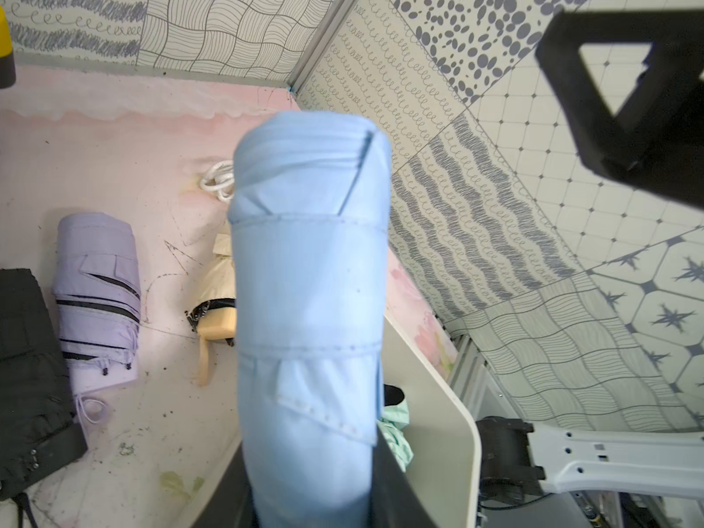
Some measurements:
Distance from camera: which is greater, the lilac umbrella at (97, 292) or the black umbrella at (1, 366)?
Farther: the lilac umbrella

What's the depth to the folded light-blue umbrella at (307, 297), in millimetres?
It's 60 mm away.

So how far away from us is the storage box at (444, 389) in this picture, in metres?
Estimated at 0.343 m.

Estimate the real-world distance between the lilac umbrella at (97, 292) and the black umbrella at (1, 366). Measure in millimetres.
approx 79 mm

